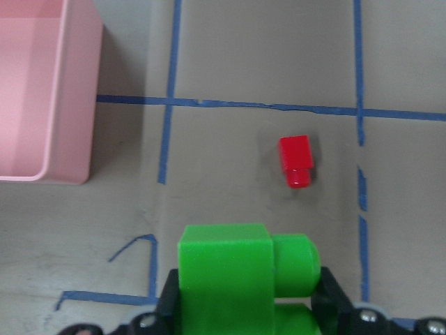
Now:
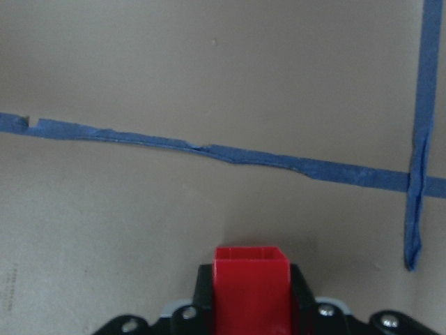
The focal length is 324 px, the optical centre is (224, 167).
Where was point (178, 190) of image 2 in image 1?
[262, 123]
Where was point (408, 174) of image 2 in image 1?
[356, 108]
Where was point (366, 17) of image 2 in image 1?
[332, 47]
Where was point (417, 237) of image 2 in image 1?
[362, 132]
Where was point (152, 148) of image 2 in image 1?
[250, 107]
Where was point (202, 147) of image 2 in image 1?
[270, 105]
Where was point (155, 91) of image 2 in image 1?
[249, 85]
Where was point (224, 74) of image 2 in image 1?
[276, 75]
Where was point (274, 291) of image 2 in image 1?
[307, 145]
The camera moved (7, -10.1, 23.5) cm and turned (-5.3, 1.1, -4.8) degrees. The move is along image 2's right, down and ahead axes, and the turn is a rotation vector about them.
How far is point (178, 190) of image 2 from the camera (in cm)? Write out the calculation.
Same point in image 1: (262, 123)
Lens distortion: small
With the camera's turn undone = (262, 123) rotated by (5.3, -1.1, 4.8) degrees = (261, 95)
Disparity in y = 95 - 190 = -95 px
Pixels from centre = 95 - 167 = -72 px
Depth = (focal length × move down - pixels from centre × move ahead) / disparity = (324 × (-10.1) - (-72) × 23.5) / (-95) = (-3272.4 - (-1692)) / (-95) = -1580.4 / (-95) = 16.6 cm
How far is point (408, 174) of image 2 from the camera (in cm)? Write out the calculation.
Same point in image 1: (356, 108)
Lens distortion: small
With the camera's turn undone = (356, 108) rotated by (5.3, -1.1, 4.8) degrees = (357, 88)
Disparity in y = 88 - 174 = -86 px
Pixels from centre = 88 - 167 = -79 px
Depth = (focal length × move down - pixels from centre × move ahead) / disparity = (324 × (-10.1) - (-79) × 23.5) / (-86) = (-3272.4 - (-1856.5)) / (-86) = -1415.9 / (-86) = 16.5 cm
